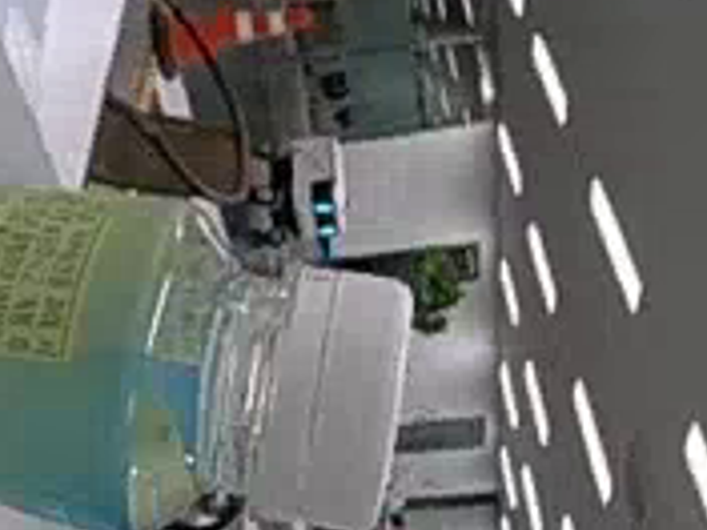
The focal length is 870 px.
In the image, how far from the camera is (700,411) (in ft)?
15.964

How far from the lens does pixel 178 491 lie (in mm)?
111

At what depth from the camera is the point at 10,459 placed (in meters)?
0.105

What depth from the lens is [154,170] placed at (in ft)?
6.489

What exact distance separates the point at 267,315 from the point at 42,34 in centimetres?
97.1

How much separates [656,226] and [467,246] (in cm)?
374.3

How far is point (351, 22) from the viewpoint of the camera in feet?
29.877

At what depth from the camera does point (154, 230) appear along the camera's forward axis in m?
0.110

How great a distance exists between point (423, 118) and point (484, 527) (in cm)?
434.0

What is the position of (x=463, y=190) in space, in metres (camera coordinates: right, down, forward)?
(1.092, -0.752, 9.246)

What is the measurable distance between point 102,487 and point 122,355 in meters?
0.018

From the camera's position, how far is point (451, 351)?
353.84 inches

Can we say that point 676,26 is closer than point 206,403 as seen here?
No

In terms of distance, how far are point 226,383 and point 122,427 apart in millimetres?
15

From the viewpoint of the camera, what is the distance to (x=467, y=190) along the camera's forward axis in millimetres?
9248

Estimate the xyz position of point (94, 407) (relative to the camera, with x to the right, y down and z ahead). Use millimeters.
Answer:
(-32, 17, 102)

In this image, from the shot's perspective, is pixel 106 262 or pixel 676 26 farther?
pixel 676 26

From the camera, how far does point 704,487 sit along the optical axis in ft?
15.716

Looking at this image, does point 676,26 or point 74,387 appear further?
point 676,26

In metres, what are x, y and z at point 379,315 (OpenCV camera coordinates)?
(0.003, 0.007, 0.116)

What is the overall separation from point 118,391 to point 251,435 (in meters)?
0.020
